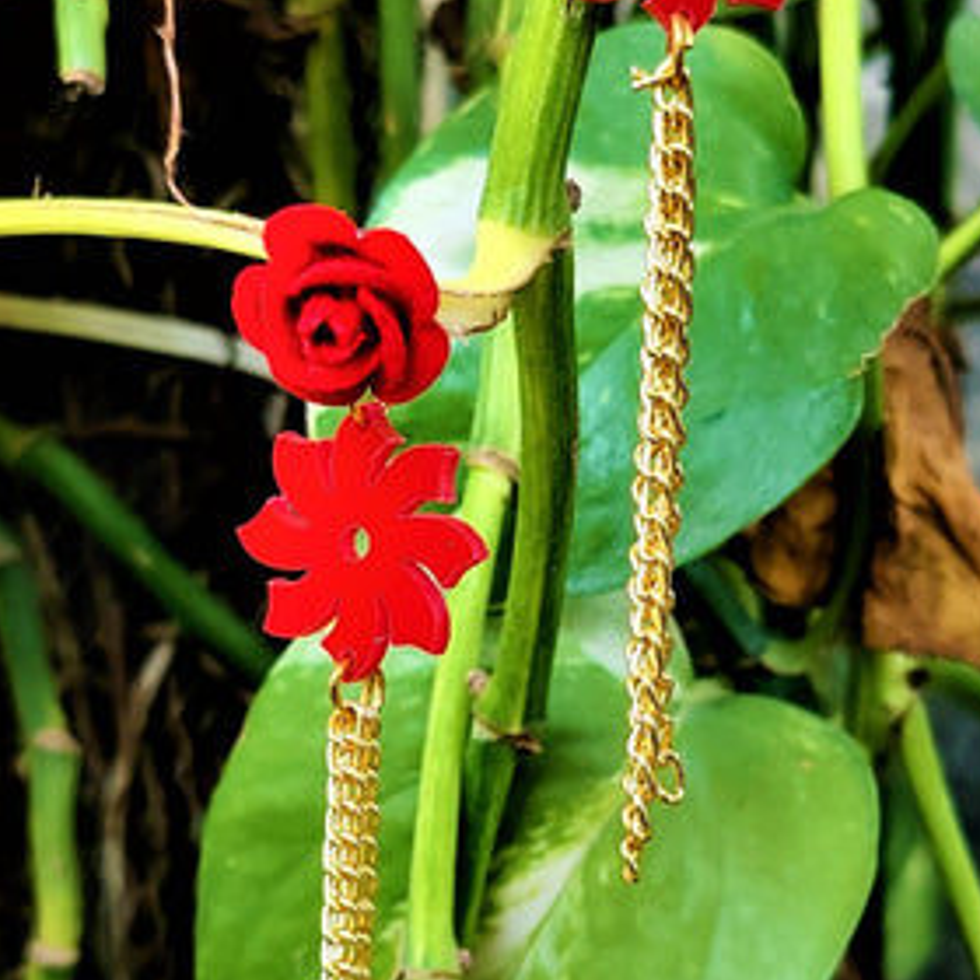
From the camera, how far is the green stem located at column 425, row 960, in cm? 21.1cm
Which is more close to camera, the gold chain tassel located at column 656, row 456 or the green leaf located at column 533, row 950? The gold chain tassel
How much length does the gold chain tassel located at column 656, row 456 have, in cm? 6.0cm
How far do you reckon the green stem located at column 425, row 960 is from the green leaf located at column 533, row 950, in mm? 16mm
